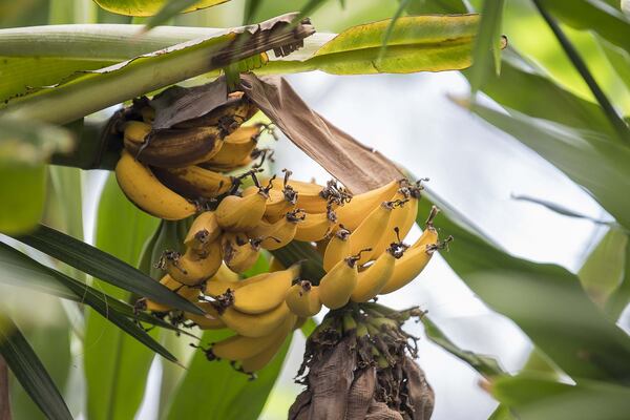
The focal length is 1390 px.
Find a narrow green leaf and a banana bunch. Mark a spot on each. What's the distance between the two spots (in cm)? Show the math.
Narrow green leaf: at (102, 265), depth ≈ 153.0 cm
Banana bunch: at (185, 158), depth ≈ 162.4 cm
Difference across the image ≈ 14.6 cm
Depth difference = 162.4 − 153.0 = 9.4 cm
Straight-line distance = √(difference across the image² + depth difference²) = √(14.6² + 9.4²) = 17.4 cm
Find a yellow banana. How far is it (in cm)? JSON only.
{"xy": [171, 144], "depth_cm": 162.3}
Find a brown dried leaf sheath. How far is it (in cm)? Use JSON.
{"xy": [319, 134], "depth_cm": 168.2}
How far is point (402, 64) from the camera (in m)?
1.633
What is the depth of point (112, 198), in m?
2.101
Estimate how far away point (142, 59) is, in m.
1.505
